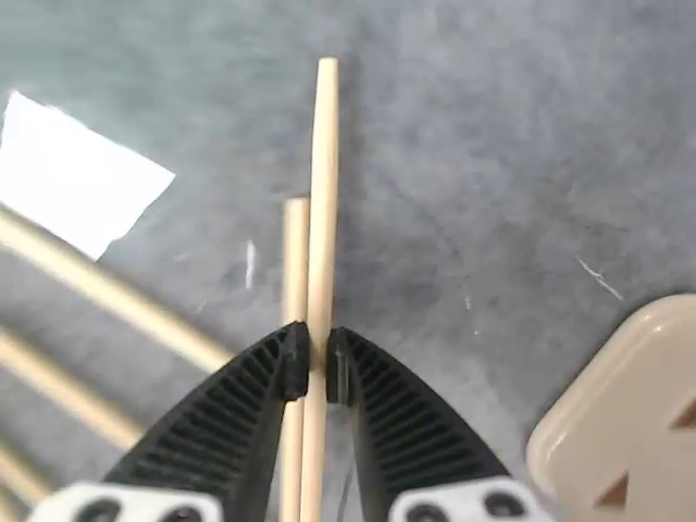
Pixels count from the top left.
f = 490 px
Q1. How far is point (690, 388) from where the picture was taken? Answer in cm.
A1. 13.3 centimetres

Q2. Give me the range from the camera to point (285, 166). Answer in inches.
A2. 4.9 inches

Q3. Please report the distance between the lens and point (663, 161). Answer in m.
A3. 0.122 metres

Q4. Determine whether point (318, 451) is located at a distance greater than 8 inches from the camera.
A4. No

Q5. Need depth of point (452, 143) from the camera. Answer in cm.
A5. 12.1 centimetres

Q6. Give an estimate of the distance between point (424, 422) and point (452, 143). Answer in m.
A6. 0.066 metres

